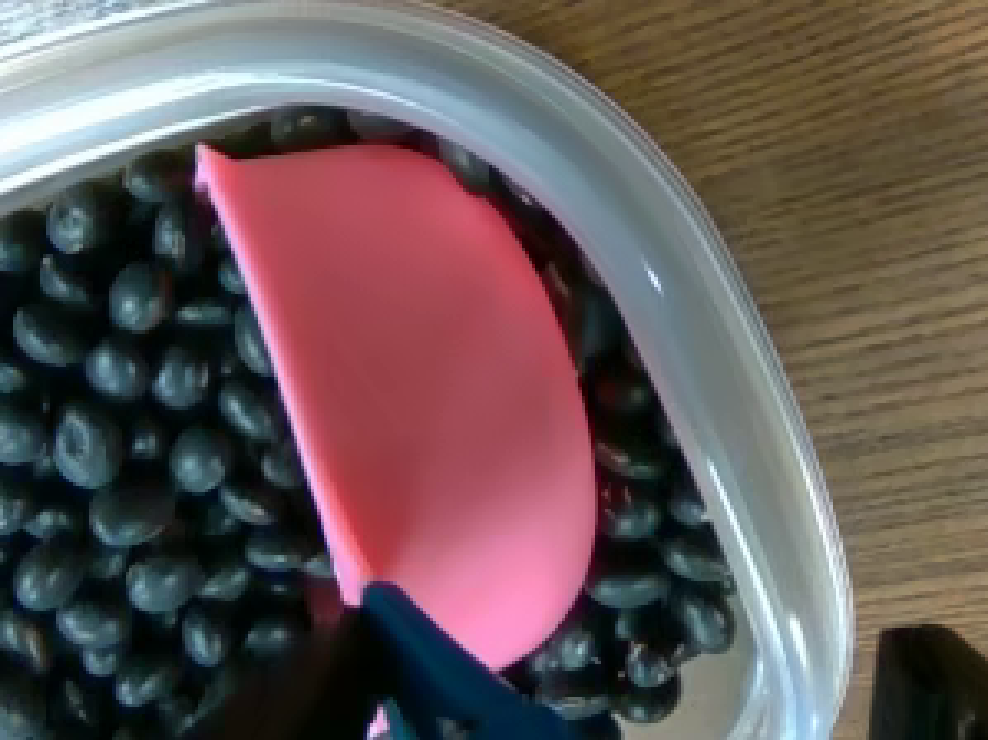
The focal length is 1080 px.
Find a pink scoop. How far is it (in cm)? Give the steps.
Pixel: (418, 345)
Edges: (346, 150), (517, 657)
Apparent size = sqrt((517 - 346)**2 + (657 - 150)**2) = 535 px
Actual size ~ 6.3 cm
Distance = focal length * actual size / apparent size = 1080 * 6.3 / 535 = 12.7 cm
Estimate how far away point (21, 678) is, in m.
0.143
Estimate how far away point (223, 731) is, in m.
0.070
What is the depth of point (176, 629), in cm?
14.8
